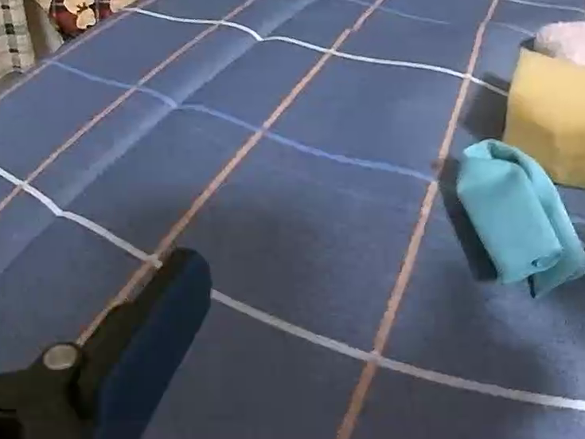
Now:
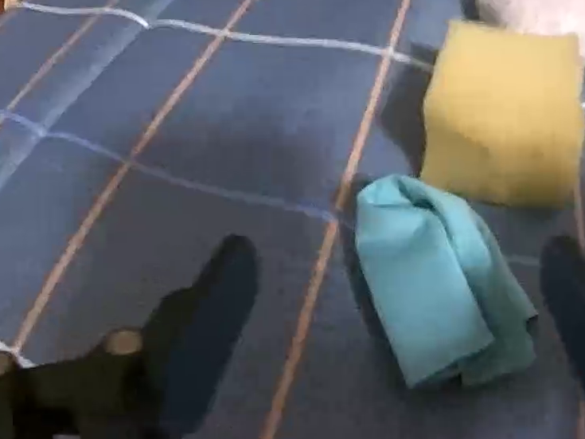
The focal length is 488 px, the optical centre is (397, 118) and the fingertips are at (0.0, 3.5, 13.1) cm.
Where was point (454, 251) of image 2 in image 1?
[534, 190]
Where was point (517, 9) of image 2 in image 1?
[568, 51]
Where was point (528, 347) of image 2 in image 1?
out of view
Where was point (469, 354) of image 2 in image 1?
[547, 256]
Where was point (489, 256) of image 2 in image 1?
[556, 200]
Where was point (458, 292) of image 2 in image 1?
[538, 216]
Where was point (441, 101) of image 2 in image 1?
[521, 97]
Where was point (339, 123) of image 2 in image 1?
[433, 120]
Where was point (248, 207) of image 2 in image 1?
[366, 170]
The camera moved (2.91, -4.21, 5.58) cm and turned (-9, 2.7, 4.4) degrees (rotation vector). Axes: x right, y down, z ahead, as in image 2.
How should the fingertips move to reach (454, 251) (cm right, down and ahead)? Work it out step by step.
Match in image 1: (534, 190)
Lens distortion: small
Corrected for the turn = (534, 190) rotated by (9, -2.7, -4.4) degrees = (510, 103)
Disparity in y = 103 - 251 = -148 px
Pixels from centre = 103 - 118 = -15 px
Depth = (focal length * move down - pixels from centre * move ahead) / disparity = (488 * (-4.21) - (-15) * 5.58) / (-148) = (-2054.48 - (-83.7)) / (-148) = -1970.78 / (-148) = 13.3 cm
Right of the camera ≈ 1.6 cm
Down from the camera ≈ 3.8 cm
Offset = (right, down, depth) - fingertips = (1.6, 3.8, 13.3) - (0.0, 3.5, 13.1) = (1.6, 0.3, 0.2) cm
Is that point where the fingertips would close? yes
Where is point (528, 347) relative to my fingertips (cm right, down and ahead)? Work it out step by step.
Match in image 1: out of view, so can't triangulate
Depth ≈ 12.0 cm
Right of the camera ≈ 3.6 cm
Down from the camera ≈ 6.3 cm
Offset = (right, down, depth) - fingertips = (3.6, 6.3, 12.0) - (0.0, 3.5, 13.1) = (3.6, 2.8, -1.1) cm
Is that point where the fingertips would close? no
